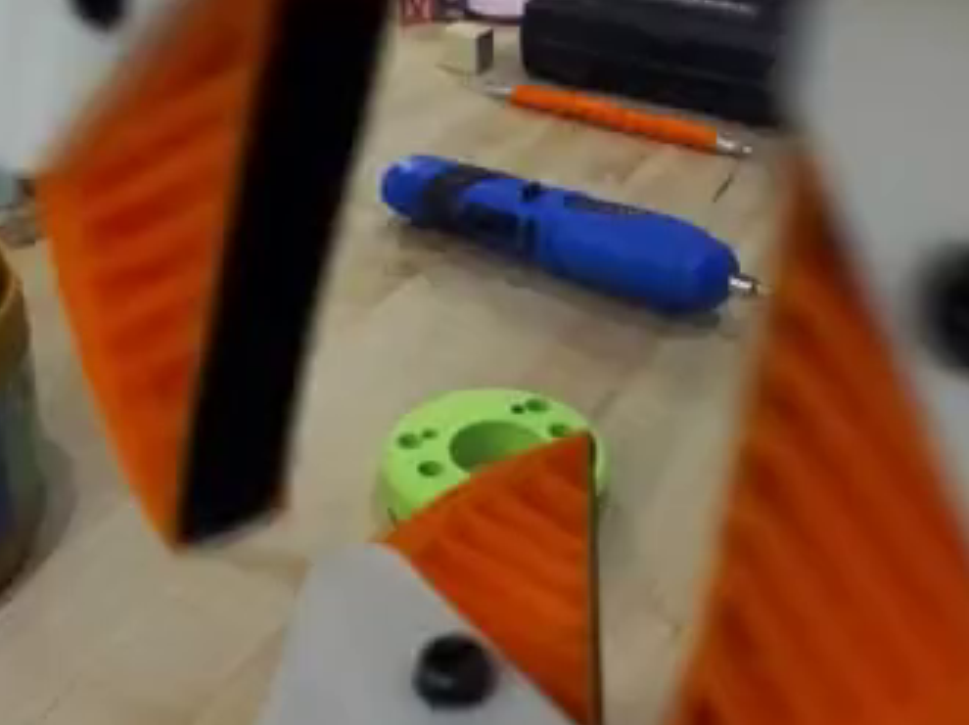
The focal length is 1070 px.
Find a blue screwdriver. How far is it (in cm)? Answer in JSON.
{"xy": [635, 253], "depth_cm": 53.4}
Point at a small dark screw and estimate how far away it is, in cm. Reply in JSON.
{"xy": [453, 679], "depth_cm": 10.8}
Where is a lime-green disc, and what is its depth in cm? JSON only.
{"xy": [485, 427], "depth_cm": 43.6}
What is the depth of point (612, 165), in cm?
70.8
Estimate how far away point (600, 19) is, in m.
0.781
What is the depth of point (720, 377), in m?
0.513
